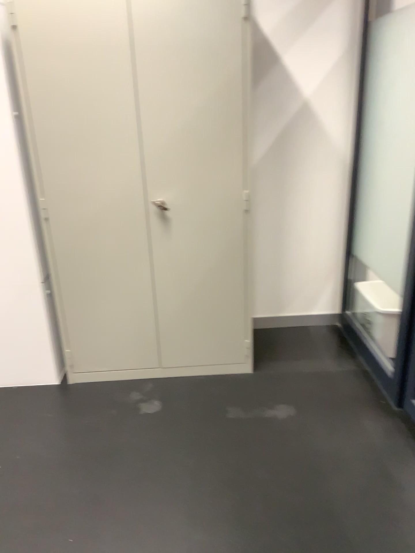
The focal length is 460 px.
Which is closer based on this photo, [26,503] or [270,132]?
[26,503]

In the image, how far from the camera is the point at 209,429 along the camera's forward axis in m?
2.06

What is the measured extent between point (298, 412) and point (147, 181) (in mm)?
1294

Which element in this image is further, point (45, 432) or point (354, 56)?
point (354, 56)

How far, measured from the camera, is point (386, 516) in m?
1.61

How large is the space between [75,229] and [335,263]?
5.24 ft

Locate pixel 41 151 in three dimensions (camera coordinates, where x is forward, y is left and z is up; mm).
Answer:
(2055, 744, 536)

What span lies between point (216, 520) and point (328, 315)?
5.51 ft

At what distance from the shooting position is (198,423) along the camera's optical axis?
2.11 meters

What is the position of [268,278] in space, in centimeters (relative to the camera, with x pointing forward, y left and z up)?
(290, -39, -5)

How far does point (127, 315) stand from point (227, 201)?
30.6 inches

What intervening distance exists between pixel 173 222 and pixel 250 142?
0.74 metres

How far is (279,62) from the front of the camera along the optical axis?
2445 millimetres

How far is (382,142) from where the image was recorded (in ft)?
8.46

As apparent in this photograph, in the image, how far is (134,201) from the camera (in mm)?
2148

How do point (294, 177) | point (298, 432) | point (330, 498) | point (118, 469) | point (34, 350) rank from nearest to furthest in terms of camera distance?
1. point (330, 498)
2. point (118, 469)
3. point (298, 432)
4. point (34, 350)
5. point (294, 177)

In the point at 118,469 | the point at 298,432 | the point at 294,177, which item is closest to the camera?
the point at 118,469

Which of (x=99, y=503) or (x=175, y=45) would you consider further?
(x=175, y=45)

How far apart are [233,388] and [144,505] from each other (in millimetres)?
802

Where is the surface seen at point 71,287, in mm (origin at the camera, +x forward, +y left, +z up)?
(2287, 676, -84)

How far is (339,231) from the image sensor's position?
110 inches

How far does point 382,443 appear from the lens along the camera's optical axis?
1.95m

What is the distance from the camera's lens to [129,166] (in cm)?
209
